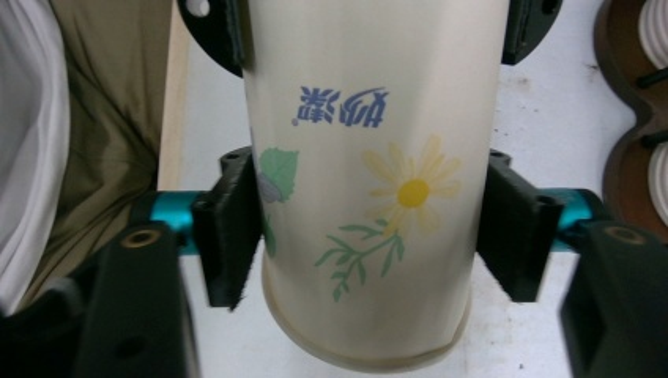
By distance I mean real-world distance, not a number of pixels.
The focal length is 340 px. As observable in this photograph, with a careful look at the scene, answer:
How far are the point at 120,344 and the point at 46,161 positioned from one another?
27.5cm

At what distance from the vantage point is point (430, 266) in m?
0.079

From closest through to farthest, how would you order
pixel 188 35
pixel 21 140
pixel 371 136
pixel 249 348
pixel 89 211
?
pixel 371 136, pixel 249 348, pixel 188 35, pixel 21 140, pixel 89 211

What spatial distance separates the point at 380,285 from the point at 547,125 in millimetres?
195

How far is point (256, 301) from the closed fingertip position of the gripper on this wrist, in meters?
0.109

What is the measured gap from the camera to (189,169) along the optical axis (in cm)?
19.6

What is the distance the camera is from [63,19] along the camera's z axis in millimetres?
285

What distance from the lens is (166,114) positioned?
20.1 centimetres

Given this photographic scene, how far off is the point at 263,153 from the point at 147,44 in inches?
11.65

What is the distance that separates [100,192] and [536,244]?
0.320 metres

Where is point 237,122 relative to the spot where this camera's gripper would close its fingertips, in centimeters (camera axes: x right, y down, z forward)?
(-6.6, -4.6, 8.9)

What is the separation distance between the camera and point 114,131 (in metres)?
0.296

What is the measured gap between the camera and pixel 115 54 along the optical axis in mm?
296

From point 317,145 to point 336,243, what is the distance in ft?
0.073

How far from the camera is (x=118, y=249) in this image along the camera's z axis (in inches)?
2.40

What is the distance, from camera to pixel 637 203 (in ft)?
0.660

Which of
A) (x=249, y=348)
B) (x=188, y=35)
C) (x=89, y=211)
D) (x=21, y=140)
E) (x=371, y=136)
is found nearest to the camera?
(x=371, y=136)

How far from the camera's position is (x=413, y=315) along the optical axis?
84 mm

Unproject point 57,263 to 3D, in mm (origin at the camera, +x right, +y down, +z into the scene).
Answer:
(-216, 59, 266)

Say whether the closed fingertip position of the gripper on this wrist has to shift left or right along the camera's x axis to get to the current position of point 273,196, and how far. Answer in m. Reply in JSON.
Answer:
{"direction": "left", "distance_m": 0.023}

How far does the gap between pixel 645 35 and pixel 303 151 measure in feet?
0.859

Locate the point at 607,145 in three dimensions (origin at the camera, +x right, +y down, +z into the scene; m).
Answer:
(0.175, -0.027, 0.217)

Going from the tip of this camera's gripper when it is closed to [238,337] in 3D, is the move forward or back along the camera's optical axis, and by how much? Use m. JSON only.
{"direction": "forward", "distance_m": 0.074}

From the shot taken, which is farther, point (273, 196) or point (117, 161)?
point (117, 161)

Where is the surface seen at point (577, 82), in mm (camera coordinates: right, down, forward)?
(159, -69, 221)

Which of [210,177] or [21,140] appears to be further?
[21,140]

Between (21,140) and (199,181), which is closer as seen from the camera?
(199,181)
